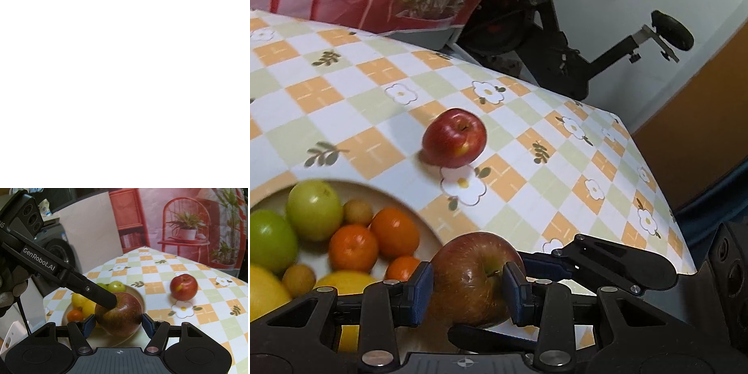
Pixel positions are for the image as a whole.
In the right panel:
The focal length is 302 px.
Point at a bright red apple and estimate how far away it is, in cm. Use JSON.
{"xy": [454, 137], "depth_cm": 29.0}
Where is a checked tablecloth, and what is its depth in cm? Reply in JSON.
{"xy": [344, 115], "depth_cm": 31.1}
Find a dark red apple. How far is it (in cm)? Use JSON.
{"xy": [473, 279], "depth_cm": 15.4}
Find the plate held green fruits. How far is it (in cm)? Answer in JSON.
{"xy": [313, 210], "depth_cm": 19.6}
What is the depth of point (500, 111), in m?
0.447
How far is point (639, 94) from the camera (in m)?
1.267
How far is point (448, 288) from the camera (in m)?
0.153
